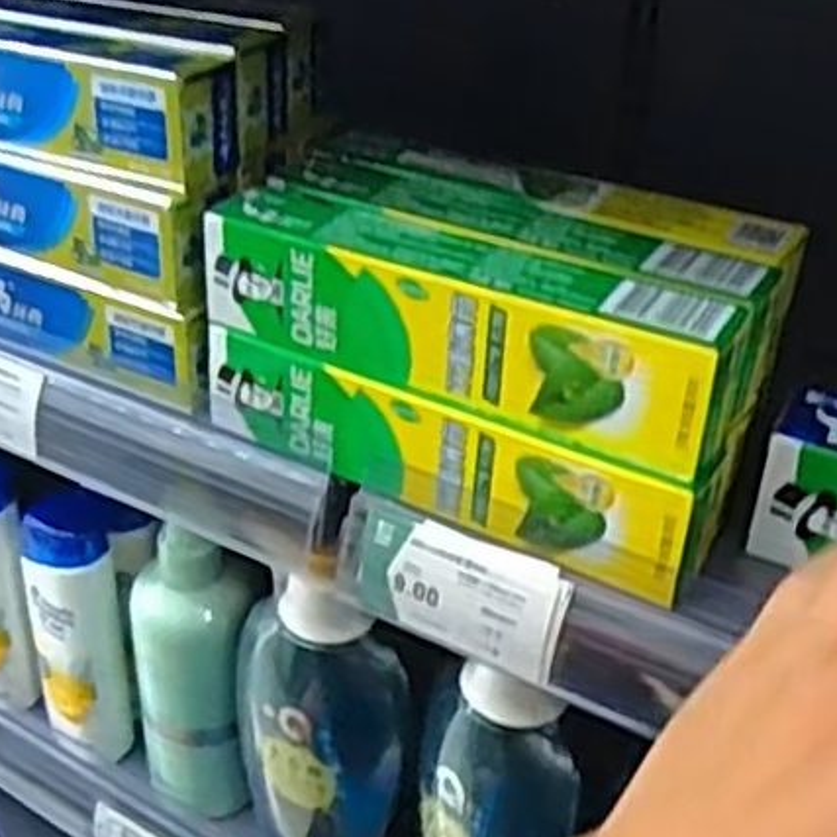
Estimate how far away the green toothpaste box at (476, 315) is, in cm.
40.0
